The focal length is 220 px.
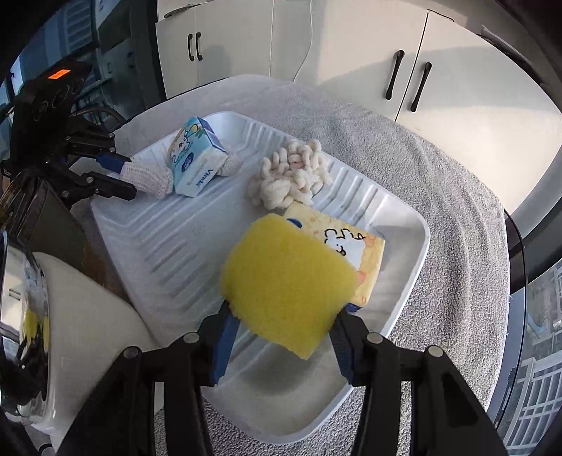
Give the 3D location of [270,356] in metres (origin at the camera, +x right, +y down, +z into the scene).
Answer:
(-0.007, 0.070, 0.121)

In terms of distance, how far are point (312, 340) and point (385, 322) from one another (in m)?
0.048

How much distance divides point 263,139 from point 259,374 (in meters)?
0.216

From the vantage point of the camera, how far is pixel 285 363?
11.9 cm

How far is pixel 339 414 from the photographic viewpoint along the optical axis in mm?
100

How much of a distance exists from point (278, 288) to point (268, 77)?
1.756ft

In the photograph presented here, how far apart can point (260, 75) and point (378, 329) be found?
1.916 ft

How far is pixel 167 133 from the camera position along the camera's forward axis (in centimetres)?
25.5

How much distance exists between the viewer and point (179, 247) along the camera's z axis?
158 millimetres

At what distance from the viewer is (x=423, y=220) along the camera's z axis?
0.489 feet

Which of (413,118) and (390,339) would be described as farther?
(413,118)

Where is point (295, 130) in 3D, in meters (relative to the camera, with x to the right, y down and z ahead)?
(0.019, -0.152, 0.261)

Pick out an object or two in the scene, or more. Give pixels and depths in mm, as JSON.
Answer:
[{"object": "loopy cloth", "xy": [290, 177], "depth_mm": 150}, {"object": "yellow sponge", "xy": [286, 284], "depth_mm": 97}, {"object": "knitted roll", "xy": [149, 175], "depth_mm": 156}, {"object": "yellow tissue pack", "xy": [355, 253], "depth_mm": 131}, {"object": "tray", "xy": [176, 242], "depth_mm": 160}, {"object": "blue tissue pack", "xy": [195, 161], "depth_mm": 159}]

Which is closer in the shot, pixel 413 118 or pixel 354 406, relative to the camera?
pixel 354 406

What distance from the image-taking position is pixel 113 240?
4.93 inches

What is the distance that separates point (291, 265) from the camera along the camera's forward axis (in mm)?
100

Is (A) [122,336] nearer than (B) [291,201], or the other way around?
(A) [122,336]

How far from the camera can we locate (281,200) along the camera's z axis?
147 millimetres
